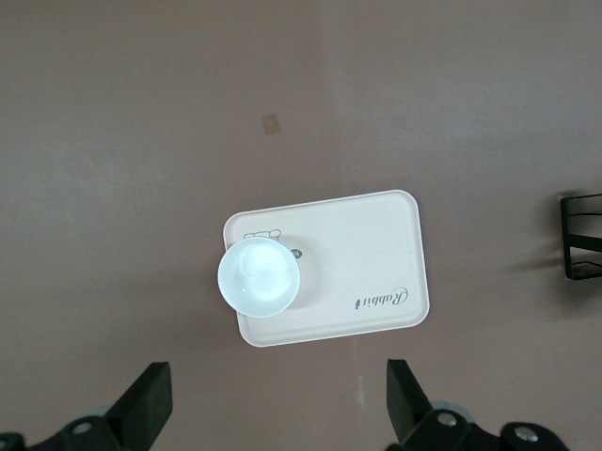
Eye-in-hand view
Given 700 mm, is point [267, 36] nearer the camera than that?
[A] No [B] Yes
B
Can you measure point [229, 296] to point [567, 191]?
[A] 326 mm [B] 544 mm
B
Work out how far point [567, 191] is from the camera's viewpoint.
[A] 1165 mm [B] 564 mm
B
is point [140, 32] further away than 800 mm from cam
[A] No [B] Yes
A
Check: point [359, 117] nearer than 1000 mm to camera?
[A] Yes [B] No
A
